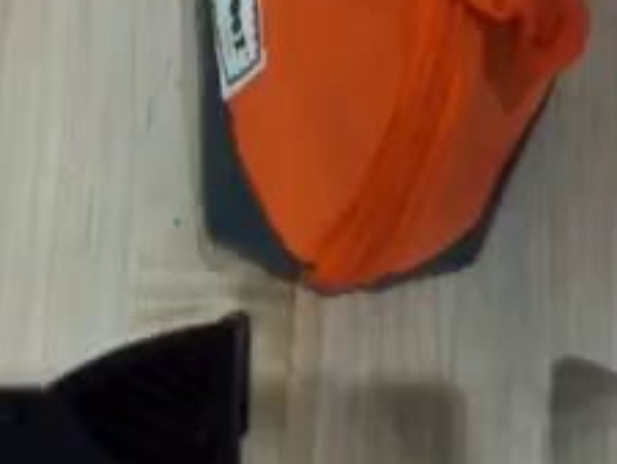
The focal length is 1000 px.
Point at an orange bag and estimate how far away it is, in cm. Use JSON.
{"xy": [398, 23], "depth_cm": 20.6}
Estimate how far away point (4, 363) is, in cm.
27.8
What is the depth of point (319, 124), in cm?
23.0
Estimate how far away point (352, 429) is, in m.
0.280
